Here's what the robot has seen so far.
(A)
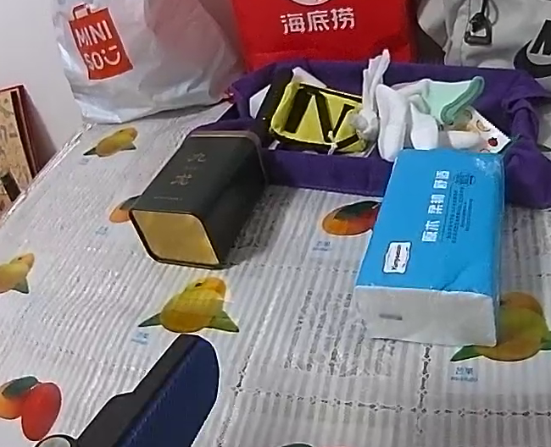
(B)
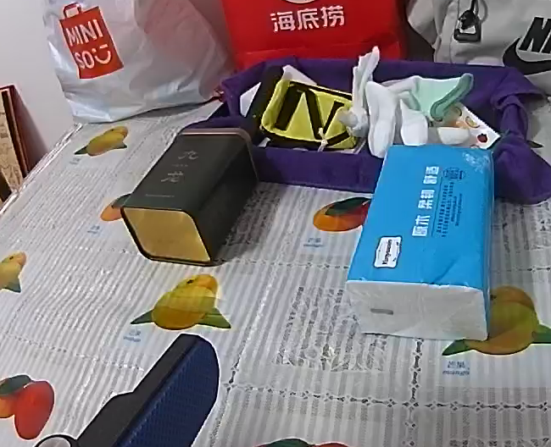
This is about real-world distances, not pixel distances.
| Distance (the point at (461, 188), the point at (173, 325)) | 24.7 centimetres |
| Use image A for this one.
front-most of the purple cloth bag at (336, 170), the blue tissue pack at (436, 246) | the blue tissue pack |
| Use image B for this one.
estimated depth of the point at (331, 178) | 48.7 centimetres |
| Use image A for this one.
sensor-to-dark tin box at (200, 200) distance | 42.7 centimetres |
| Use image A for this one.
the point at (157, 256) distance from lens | 47.7 centimetres |
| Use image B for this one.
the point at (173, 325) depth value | 40.8 centimetres |
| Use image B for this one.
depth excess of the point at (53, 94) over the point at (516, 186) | 54.1 centimetres |
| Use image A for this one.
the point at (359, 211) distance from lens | 46.5 centimetres |
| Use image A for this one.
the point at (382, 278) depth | 32.1 centimetres |
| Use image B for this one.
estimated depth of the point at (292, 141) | 53.4 centimetres |
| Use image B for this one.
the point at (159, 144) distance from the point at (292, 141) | 19.9 centimetres |
